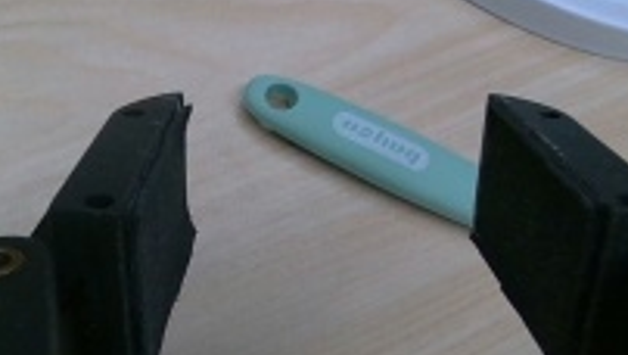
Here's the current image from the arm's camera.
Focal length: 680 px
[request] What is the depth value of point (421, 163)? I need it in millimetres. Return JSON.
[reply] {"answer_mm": 159}
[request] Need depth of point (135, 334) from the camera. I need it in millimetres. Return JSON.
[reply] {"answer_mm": 79}
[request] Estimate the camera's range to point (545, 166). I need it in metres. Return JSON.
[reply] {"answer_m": 0.088}
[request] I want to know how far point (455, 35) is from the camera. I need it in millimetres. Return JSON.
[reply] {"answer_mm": 193}
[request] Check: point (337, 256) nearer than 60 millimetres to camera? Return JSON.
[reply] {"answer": false}
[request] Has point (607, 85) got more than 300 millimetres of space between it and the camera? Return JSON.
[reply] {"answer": false}
